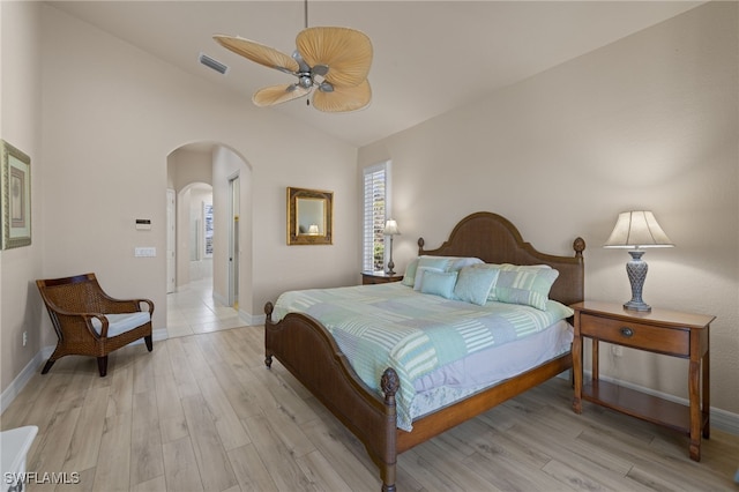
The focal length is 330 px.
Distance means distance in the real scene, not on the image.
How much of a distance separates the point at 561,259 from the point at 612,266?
39cm

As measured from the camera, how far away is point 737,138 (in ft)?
7.14

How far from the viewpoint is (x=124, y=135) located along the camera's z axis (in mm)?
3912

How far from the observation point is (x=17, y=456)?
0.98 m

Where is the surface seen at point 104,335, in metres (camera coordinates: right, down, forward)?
(-2.51, 0.85, 3.10)

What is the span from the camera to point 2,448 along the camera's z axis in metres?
1.00

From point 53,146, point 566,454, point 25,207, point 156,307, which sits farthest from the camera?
point 156,307

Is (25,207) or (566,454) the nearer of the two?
(566,454)

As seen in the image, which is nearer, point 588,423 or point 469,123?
point 588,423

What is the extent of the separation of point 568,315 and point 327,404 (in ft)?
6.78

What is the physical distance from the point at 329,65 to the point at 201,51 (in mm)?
2697

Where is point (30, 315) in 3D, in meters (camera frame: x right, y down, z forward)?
(-3.29, 0.68, 3.18)

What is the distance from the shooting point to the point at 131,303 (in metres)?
3.76

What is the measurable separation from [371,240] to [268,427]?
365 cm

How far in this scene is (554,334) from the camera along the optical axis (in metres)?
2.61

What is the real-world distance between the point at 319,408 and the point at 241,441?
0.61 m

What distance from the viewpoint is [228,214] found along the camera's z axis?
20.7ft

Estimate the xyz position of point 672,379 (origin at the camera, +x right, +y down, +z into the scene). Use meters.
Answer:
(2.31, 1.02, 2.50)

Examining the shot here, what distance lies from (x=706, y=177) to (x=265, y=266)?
4.79 m

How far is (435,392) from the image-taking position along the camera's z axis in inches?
73.5

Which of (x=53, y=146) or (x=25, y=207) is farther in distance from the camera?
(x=53, y=146)

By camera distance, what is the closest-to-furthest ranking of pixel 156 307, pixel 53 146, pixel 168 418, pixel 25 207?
pixel 168 418, pixel 25 207, pixel 53 146, pixel 156 307

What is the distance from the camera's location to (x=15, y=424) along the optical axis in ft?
7.49
